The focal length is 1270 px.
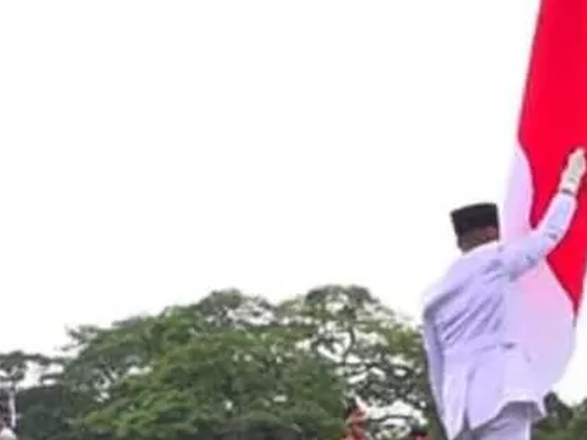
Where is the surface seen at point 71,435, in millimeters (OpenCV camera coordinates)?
(-5504, 5347, 31838)

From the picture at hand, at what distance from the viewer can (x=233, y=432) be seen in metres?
29.6

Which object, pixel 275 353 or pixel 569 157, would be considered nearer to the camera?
pixel 569 157

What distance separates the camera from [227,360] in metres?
30.8

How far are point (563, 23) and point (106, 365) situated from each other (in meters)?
30.6

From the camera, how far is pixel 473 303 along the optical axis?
13.4ft

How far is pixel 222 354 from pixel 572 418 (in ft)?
28.2

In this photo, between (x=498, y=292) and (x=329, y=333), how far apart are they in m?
29.2

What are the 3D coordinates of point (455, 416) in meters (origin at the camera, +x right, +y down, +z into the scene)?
(0.53, 0.64, 4.10)

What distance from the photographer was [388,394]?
107 feet

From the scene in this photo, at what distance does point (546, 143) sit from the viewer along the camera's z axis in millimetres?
3946

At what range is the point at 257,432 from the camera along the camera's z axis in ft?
97.4

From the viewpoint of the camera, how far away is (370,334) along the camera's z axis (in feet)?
108

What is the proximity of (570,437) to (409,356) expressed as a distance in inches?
215

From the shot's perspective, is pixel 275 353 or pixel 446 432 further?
pixel 275 353

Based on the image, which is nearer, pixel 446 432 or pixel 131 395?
pixel 446 432

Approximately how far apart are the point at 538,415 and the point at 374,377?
2888 centimetres

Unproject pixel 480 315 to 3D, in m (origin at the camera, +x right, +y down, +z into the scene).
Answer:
(0.61, 0.31, 4.10)

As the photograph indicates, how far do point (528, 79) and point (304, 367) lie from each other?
27.6 meters

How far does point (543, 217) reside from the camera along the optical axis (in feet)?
12.8

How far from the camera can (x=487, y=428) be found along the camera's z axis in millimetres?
4037
